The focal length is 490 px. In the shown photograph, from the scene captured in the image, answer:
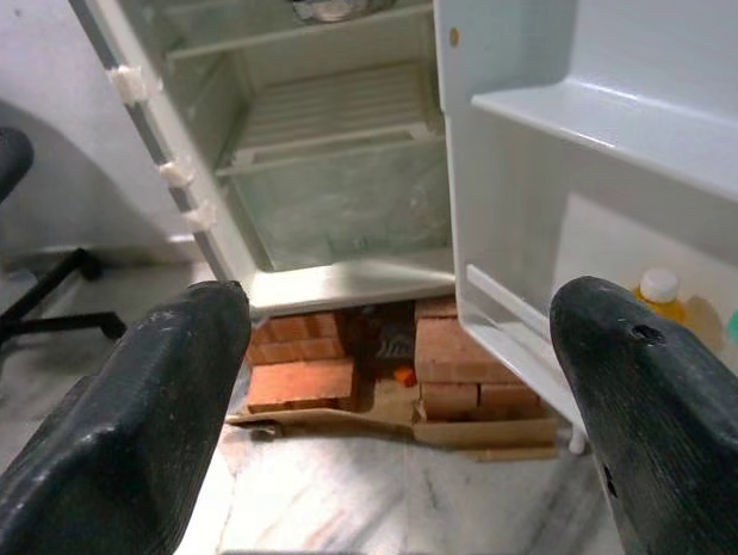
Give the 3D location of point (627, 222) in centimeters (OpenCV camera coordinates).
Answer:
(22.6, -4.8, 41.9)

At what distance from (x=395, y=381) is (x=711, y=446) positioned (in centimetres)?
92.3

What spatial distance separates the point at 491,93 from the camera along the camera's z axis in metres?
0.424

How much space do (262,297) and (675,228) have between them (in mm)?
653

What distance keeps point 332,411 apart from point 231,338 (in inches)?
32.50

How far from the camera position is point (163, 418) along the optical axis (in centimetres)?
6.3

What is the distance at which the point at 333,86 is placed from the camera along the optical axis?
835mm

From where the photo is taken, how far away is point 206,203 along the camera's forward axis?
724 millimetres

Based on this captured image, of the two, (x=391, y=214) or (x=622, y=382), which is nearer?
(x=622, y=382)

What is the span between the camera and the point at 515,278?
579 mm

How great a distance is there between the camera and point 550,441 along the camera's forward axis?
0.815 meters

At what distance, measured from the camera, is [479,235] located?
1.765 feet

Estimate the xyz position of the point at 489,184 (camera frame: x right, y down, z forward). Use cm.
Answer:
(12.2, -9.5, 49.1)

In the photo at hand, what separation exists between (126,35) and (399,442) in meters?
0.751

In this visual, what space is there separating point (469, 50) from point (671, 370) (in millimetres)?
400

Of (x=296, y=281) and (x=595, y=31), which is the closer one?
(x=595, y=31)

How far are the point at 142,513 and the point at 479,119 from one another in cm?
44.0

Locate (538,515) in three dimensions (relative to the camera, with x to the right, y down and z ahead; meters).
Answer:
(0.270, 0.379, 0.764)

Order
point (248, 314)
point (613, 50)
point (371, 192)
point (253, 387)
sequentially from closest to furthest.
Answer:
point (248, 314) < point (613, 50) < point (371, 192) < point (253, 387)

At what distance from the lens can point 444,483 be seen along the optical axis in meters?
0.822

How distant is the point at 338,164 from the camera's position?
0.741 meters

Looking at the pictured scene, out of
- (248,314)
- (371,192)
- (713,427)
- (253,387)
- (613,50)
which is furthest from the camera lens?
(253,387)
